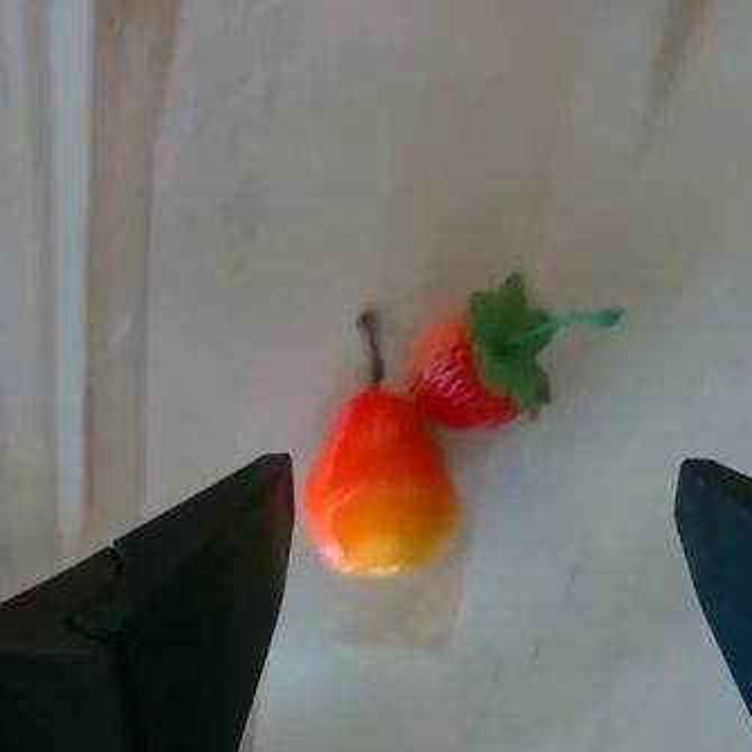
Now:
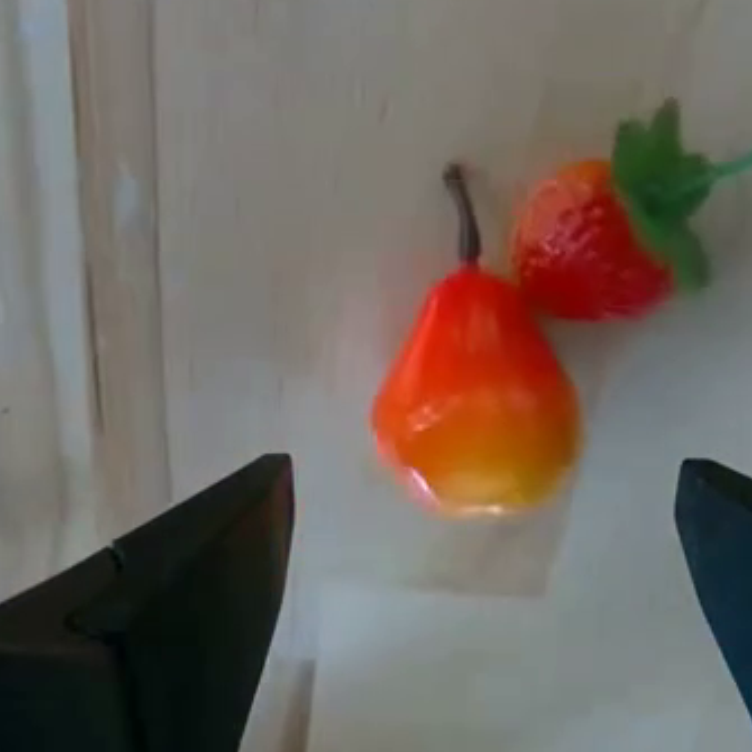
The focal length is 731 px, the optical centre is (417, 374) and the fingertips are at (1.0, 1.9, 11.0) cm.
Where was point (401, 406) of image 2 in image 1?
[321, 490]
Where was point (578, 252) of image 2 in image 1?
[450, 380]
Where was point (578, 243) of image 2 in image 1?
[450, 374]
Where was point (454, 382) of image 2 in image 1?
[362, 472]
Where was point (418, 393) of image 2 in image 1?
[334, 480]
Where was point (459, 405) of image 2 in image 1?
[365, 489]
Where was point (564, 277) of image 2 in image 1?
[441, 397]
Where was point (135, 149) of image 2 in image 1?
[130, 297]
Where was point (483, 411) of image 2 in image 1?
[384, 495]
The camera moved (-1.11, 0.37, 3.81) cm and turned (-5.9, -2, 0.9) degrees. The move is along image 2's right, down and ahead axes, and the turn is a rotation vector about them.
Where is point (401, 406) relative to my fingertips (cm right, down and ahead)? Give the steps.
Match in image 1: (321, 490)
Lens distortion: small
Corrected for the turn = (321, 490) rotated by (5.9, 2, -0.9) degrees = (349, 415)
Parallax in x = 349 - 401 = -52 px
Pixels from centre = 349 - 417 = -68 px
Depth = (focal length · move right - pixels from centre · move ahead) / parallax = (731 · (-1.11) - (-68) · 3.81) / (-52) = (-811.41 - (-259.08)) / (-52) = -552.33 / (-52) = 10.6 cm
Right of the camera = (x - centre x) · depth / focal length = (401 - 417) · 10.6 / 731 = -0.2 cm
Down from the camera = (y - centre y) · depth / focal length = (406 - 374) · 10.6 / 731 = 0.5 cm
From the fingertips = (right, down, depth) - fingertips = (-0.2, 0.5, 10.6) - (1.0, 1.9, 11.0) = (-1.2, -1.4, -0.4) cm
Is that point where the fingertips would close? maybe
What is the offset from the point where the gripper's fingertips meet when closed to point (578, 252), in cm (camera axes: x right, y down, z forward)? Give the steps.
Match in image 1: (450, 380)
Lens distortion: small
Corrected for the turn = (450, 380) rotated by (5.9, 2, -0.9) degrees = (475, 304)
Parallax in x = 475 - 578 = -103 px
Pixels from centre = 475 - 417 = 58 px
Depth = (focal length · move right - pixels from centre · move ahead) / parallax = (731 · (-1.11) - 58 · 3.81) / (-103) = (-811.41 - 220.98) / (-103) = -1032.39 / (-103) = 10.0 cm
Right of the camera = (x - centre x) · depth / focal length = (578 - 417) · 10.0 / 731 = 2.2 cm
Down from the camera = (y - centre y) · depth / focal length = (252 - 374) · 10.0 / 731 = -1.7 cm
From the fingertips = (right, down, depth) - fingertips = (2.2, -1.7, 10.0) - (1.0, 1.9, 11.0) = (1.2, -3.6, -1.0) cm
Is that point where the fingertips would close? no
